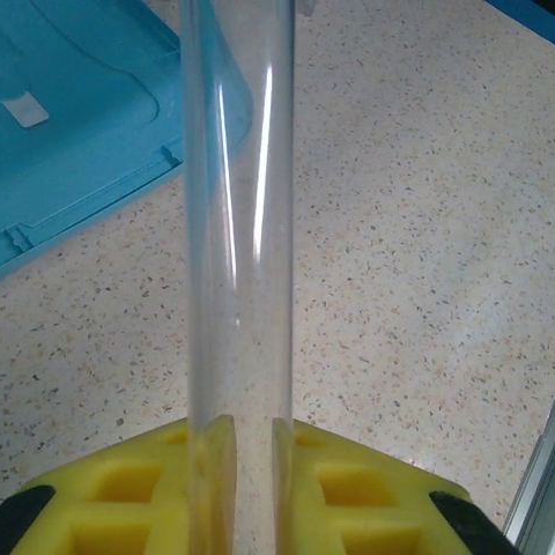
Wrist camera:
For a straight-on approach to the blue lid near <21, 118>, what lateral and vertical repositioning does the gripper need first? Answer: 14.1cm to the left and 3.3cm up
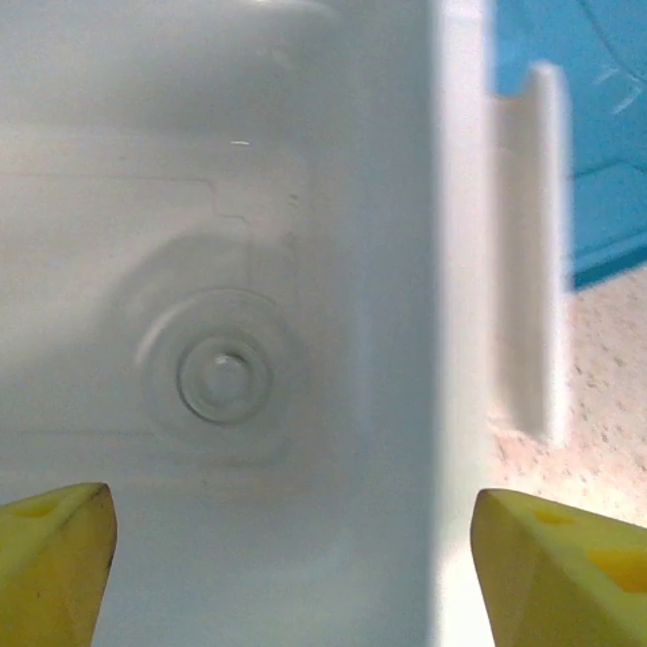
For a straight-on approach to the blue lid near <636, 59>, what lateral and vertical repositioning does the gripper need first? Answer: 19.6cm to the right and 7.2cm up
